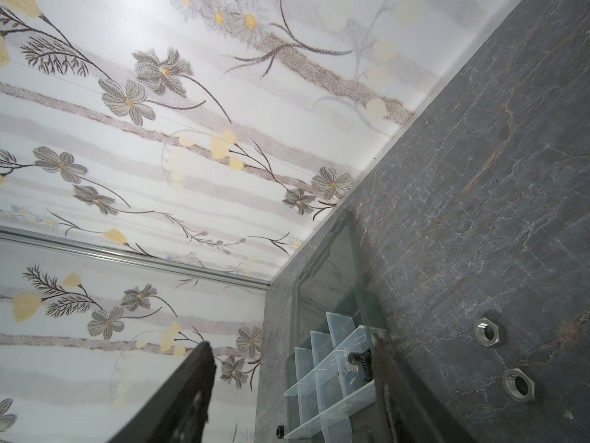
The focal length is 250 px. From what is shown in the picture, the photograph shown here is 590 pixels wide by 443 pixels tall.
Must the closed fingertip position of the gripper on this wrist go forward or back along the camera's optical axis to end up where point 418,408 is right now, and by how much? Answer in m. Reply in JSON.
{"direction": "back", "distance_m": 0.031}

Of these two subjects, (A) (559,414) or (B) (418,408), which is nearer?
(B) (418,408)

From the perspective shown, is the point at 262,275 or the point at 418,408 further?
the point at 262,275

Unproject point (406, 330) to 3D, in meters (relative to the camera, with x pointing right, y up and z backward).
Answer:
(0.157, -0.143, -0.360)

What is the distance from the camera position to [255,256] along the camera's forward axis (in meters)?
0.930

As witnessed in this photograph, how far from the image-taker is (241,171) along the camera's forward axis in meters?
0.623

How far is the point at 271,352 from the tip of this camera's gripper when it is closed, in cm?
81.0

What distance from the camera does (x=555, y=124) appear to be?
0.252m

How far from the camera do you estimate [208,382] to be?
0.093 meters

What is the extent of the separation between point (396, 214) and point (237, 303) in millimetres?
771

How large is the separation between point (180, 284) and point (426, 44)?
982 mm

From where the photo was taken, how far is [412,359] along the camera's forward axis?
342 mm

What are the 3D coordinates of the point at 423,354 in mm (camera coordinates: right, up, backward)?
(164, -159, -328)

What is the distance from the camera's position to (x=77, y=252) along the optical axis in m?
0.841

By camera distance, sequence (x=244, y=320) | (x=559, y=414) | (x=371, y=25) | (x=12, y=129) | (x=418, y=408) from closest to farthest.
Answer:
(x=418, y=408) → (x=559, y=414) → (x=371, y=25) → (x=12, y=129) → (x=244, y=320)

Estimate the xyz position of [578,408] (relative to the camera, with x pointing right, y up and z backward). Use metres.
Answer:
(0.217, -0.135, -0.198)

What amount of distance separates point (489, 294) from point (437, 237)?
9.3cm

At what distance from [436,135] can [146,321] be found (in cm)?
96.5

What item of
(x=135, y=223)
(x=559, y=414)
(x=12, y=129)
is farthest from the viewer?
(x=135, y=223)

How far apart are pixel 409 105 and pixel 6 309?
3.776 ft

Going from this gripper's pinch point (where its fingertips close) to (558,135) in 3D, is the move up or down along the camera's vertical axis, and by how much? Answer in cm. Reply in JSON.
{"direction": "up", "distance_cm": 12.7}

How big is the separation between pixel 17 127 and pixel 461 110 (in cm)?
86.0

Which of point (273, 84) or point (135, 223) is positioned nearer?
point (273, 84)

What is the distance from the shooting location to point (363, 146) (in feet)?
1.798

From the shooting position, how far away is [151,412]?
62 mm

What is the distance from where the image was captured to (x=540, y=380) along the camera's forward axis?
0.222m

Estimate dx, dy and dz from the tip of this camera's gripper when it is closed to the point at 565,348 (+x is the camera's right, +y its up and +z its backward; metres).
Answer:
(0.225, -0.051, -0.116)
